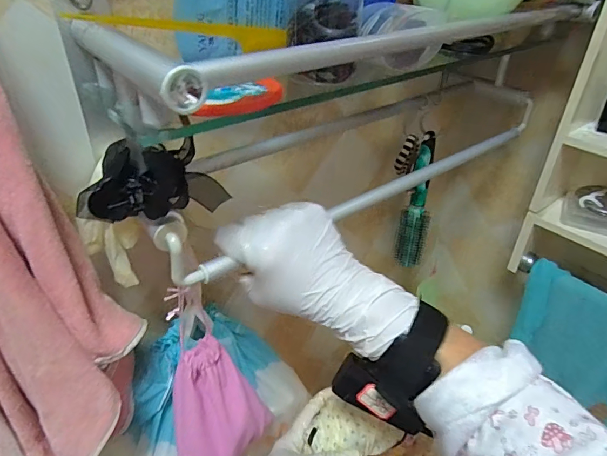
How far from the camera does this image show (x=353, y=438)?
36.8 cm

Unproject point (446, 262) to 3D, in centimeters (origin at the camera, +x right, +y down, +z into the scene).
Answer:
(27.7, 6.6, 79.0)

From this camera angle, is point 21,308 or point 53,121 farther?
point 53,121

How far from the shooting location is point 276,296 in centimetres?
29.5

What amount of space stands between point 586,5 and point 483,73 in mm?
196

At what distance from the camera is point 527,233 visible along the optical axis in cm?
54.9

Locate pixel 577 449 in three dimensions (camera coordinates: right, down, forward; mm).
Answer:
(162, 131, 247)

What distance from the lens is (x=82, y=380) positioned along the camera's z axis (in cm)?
28.8

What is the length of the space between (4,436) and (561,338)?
0.630 meters

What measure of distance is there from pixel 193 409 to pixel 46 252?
8.10 inches

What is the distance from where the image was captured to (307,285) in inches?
11.45

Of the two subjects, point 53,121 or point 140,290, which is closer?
point 53,121

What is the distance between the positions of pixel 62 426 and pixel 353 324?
0.227 metres

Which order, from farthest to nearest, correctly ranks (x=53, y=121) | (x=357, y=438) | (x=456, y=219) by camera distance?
(x=456, y=219)
(x=357, y=438)
(x=53, y=121)

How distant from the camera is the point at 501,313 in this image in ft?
2.497

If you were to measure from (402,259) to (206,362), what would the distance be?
0.373m

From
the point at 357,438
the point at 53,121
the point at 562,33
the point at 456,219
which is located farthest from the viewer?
the point at 456,219

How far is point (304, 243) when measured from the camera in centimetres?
29.2

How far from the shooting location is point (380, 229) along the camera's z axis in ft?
2.138

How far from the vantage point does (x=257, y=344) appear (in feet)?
1.529

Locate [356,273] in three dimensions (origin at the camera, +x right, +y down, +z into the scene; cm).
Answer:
(4.0, 3.4, 30.6)

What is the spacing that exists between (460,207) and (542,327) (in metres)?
0.237

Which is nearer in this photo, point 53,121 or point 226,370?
point 53,121
